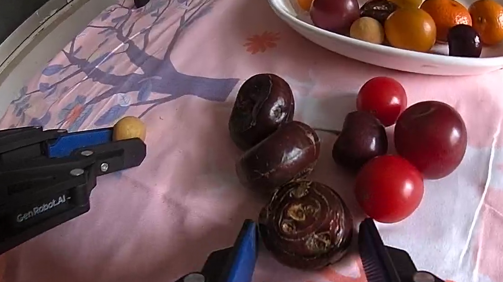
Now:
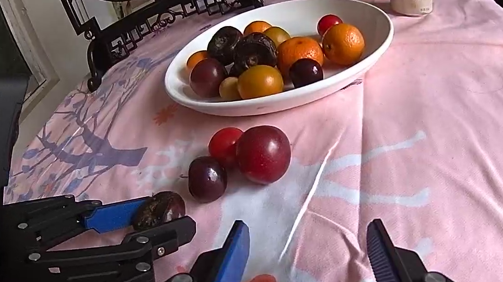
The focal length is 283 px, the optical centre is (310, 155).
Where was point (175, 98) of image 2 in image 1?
[293, 22]
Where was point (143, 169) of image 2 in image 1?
hidden
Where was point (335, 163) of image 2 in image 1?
[502, 154]
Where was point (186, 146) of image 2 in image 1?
[305, 88]
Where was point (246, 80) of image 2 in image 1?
[406, 27]
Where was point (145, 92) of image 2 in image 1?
[225, 13]
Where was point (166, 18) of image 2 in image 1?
out of view
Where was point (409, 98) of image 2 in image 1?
out of view
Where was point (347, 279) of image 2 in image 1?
out of view
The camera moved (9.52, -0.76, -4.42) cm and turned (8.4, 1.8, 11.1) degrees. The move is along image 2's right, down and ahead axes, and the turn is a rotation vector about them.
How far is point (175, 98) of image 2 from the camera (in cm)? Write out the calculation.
Match in image 1: (293, 22)
Lens distortion: too large to triangulate
Depth by eye ≈ 23.6 cm
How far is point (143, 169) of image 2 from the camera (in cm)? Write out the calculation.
Match in image 1: hidden, so can't triangulate
Depth by eye ≈ 22.8 cm
